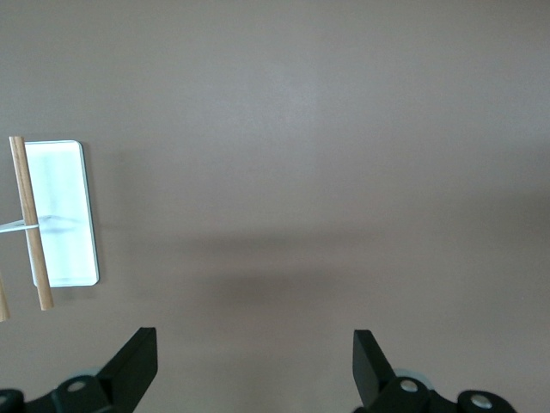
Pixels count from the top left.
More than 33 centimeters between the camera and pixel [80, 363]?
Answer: Yes
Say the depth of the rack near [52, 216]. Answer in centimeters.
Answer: 55.0 centimeters
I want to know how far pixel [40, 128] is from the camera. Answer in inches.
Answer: 20.8 inches
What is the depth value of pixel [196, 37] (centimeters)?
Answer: 51.0 centimeters
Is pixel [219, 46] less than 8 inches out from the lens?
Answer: No
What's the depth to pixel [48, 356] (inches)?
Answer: 23.2 inches
